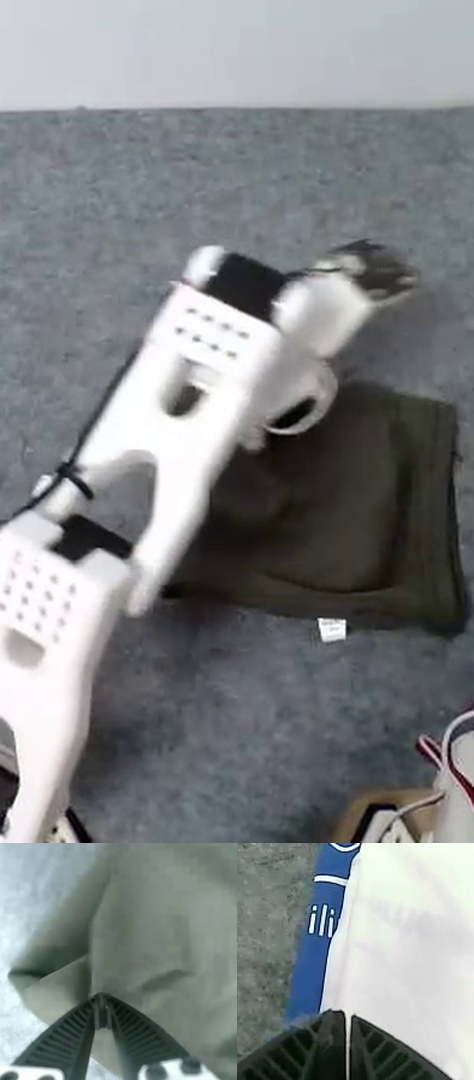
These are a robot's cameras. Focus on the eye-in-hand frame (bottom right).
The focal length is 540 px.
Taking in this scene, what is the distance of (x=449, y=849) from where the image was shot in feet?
1.04

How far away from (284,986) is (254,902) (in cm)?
5.6

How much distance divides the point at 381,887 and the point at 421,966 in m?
0.05

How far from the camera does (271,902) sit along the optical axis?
1.132 feet

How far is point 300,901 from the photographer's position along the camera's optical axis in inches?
13.79

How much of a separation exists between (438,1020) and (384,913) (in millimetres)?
67

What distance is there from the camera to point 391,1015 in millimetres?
292

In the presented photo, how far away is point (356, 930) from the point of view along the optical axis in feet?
0.99

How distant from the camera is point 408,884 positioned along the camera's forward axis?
1.022ft

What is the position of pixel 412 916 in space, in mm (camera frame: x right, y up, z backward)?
(32, 25, -307)

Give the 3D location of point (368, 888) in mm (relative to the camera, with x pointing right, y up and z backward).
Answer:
(8, 42, -310)

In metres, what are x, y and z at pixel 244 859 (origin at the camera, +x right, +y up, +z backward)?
(-0.070, 0.065, -0.347)

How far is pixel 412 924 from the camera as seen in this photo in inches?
12.05

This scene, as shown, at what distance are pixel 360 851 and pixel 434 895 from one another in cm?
5.5

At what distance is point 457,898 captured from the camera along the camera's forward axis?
1.020 ft

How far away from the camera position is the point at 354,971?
0.967 ft

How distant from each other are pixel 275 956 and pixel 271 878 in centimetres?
5.1

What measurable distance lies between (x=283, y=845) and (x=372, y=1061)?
0.26 meters
